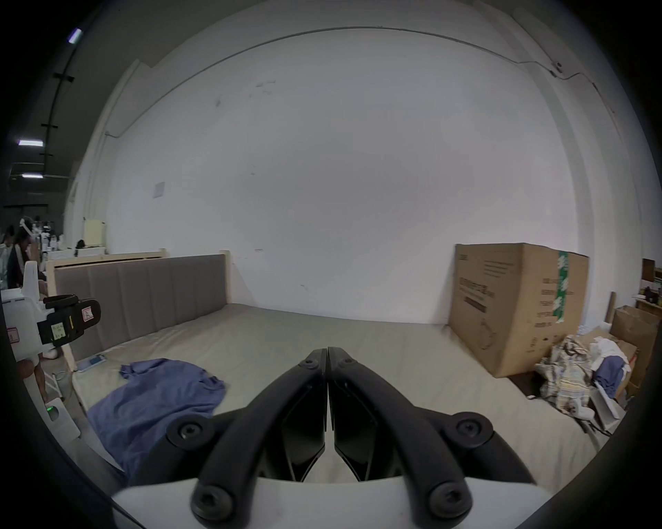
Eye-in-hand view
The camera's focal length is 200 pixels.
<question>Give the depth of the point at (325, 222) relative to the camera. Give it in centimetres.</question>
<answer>Looks like 116.6 cm.</answer>
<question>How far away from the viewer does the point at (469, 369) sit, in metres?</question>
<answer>0.565 m from the camera.</answer>
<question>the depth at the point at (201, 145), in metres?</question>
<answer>1.323 m from the camera.</answer>
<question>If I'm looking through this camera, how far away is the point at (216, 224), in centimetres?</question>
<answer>133.3 cm or so.</answer>
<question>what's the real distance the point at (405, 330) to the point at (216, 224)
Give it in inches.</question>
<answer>They're about 59.4 in apart.</answer>
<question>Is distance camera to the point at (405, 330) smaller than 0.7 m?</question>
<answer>No.</answer>
